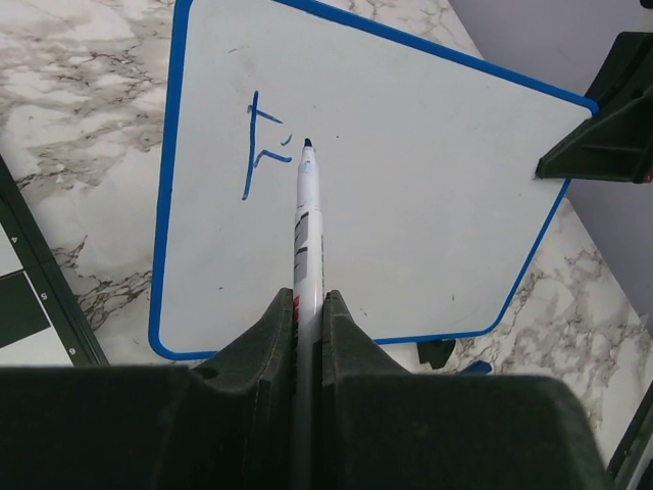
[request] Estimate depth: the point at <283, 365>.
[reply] About 92 mm.
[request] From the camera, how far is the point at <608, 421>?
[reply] About 461 mm.
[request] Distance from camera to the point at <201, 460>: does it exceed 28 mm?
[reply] Yes.
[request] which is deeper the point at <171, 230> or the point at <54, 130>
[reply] The point at <54, 130>.
